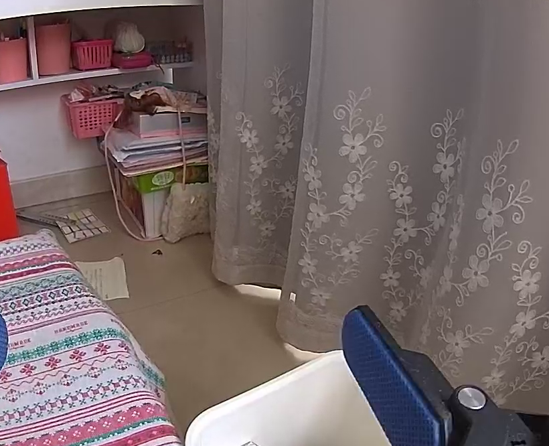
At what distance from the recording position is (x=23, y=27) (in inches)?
34.72

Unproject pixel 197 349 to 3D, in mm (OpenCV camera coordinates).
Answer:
(-143, 251, 779)

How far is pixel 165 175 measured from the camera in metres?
1.025

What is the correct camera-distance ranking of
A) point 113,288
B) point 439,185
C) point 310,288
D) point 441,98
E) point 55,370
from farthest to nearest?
point 113,288, point 310,288, point 439,185, point 441,98, point 55,370

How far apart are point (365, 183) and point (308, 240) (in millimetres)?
144

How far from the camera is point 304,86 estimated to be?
732mm

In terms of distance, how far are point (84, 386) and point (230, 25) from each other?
2.150 ft

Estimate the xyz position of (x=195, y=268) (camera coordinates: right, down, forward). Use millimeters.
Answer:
(-194, 113, 1015)

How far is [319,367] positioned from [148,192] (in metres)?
0.760

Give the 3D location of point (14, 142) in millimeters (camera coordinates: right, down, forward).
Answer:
(-814, -252, 1104)

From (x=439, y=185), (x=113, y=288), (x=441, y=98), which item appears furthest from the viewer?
(x=113, y=288)

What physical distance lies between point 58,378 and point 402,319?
21.40 inches

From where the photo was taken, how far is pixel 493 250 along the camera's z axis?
0.431 m

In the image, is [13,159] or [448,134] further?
[13,159]

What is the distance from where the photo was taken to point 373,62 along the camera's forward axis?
1.736 feet

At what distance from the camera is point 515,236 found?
0.403m

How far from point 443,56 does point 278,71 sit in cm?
32.6

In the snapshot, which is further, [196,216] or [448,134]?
[196,216]

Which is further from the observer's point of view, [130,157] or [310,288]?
[130,157]

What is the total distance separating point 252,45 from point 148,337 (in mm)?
606

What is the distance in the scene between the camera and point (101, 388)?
1.176 feet

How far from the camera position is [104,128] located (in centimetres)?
110.3

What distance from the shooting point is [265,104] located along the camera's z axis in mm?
754
